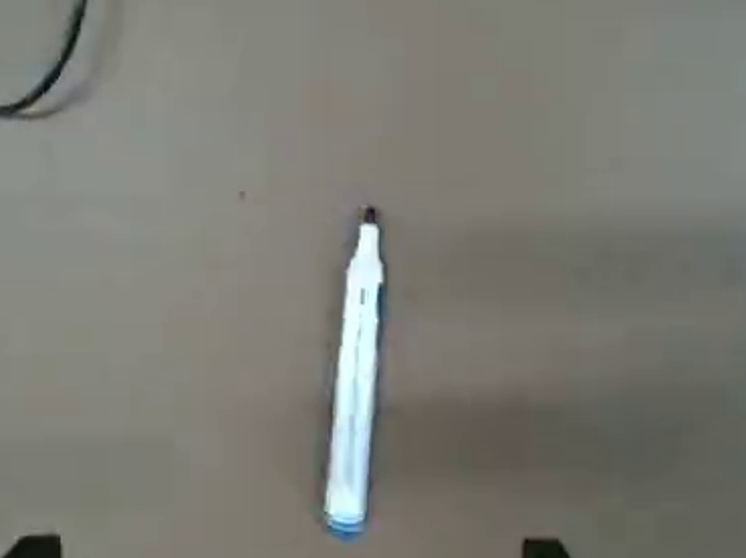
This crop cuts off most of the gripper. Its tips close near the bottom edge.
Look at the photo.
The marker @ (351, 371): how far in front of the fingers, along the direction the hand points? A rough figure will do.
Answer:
Approximately 17 centimeters
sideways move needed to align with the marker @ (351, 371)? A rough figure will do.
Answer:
Right: 1 centimeter
